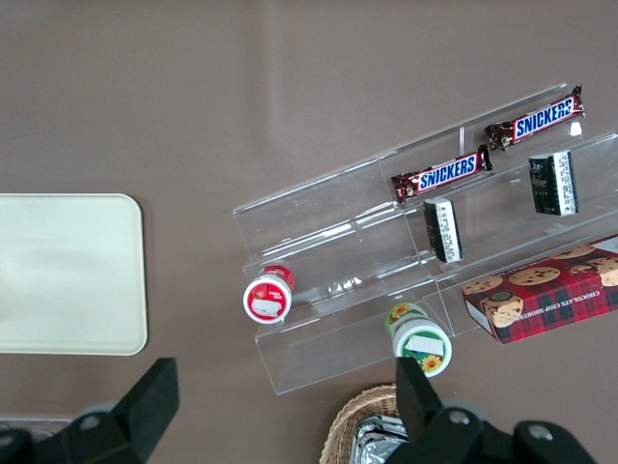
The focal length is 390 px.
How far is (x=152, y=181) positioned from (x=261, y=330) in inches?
10.97

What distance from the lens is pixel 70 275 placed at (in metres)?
0.614

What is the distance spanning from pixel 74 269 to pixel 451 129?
61.7 centimetres

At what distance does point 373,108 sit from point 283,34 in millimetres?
167

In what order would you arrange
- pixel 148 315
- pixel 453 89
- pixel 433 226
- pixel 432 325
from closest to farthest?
pixel 432 325
pixel 433 226
pixel 453 89
pixel 148 315

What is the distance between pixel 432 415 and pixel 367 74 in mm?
529

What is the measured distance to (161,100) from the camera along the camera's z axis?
0.571 metres

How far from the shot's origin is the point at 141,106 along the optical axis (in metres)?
0.573

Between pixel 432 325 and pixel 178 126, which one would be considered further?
pixel 178 126

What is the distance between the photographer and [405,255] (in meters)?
0.586

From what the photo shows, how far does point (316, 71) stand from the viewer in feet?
1.825

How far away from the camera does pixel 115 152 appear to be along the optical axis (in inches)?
22.94

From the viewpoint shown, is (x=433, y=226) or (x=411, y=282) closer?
(x=433, y=226)

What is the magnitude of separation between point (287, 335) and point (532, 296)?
1.100 ft

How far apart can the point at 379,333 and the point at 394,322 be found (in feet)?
0.418

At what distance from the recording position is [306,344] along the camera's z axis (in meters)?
0.555

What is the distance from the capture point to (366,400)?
0.574 m

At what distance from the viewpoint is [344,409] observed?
0.577 metres

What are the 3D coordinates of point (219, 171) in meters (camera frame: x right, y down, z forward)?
(-0.144, -0.087, 0.579)

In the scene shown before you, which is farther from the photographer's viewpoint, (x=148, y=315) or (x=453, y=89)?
(x=148, y=315)

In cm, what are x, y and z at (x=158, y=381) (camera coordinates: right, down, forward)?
(-5.0, 4.9, 12.4)

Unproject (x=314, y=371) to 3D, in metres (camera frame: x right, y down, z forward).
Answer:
(-0.001, 0.186, 0.499)

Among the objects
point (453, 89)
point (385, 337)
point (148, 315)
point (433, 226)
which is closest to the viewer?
point (433, 226)
